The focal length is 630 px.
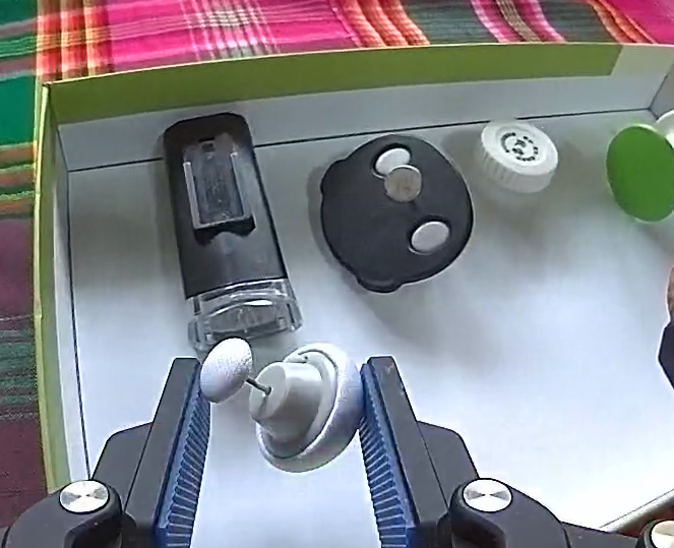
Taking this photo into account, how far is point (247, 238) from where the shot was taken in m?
0.148

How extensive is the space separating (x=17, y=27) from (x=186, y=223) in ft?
0.479

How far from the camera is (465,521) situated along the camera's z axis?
0.078 meters

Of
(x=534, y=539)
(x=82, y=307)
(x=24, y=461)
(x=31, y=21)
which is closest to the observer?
(x=534, y=539)

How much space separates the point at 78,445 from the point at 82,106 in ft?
0.308

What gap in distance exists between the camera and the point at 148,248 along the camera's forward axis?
0.548 ft

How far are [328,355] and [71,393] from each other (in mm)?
59

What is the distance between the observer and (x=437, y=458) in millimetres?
91

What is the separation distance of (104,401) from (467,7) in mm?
233

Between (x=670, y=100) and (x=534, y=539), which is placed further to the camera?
(x=670, y=100)

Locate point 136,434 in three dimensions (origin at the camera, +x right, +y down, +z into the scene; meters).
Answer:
(-0.031, 0.026, 0.094)

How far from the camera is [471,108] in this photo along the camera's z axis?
20.9 cm

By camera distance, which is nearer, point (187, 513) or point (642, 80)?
point (187, 513)

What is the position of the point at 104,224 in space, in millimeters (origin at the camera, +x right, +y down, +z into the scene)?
(-66, -14, 169)

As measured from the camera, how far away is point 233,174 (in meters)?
0.159

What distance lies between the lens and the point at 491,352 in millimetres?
165

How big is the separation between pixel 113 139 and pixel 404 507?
139 mm

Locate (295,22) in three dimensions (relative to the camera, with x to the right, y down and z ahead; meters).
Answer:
(-0.016, -0.103, 0.243)

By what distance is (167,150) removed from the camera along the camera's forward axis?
168 mm

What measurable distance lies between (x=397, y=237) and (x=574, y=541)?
0.327 ft

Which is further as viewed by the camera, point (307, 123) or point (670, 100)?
point (670, 100)

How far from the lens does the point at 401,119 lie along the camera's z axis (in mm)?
203

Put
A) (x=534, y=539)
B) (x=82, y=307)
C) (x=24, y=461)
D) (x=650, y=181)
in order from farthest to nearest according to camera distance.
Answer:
1. (x=650, y=181)
2. (x=82, y=307)
3. (x=24, y=461)
4. (x=534, y=539)
